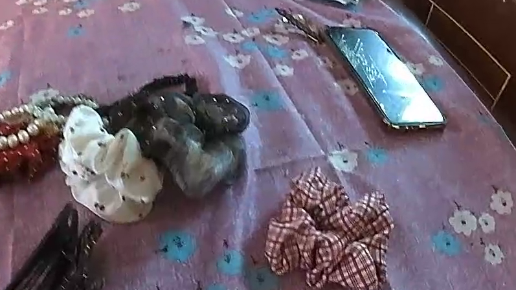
**Question:** Looking from the camera, on which side of the phone would you find the white scrunchie, right or left?
**Answer:** Left.

**Question:** Suppose a laser rangefinder on the camera measures both. Which reflection returns later, the white scrunchie or the phone?
**Answer:** The phone.

**Question:** If someone behind the camera can't find the phone, should I say check to the right or left of the white scrunchie?
**Answer:** Right.

**Question:** To touch the phone, would the camera have to travel farther than the white scrunchie is from it?
**Answer:** Yes.

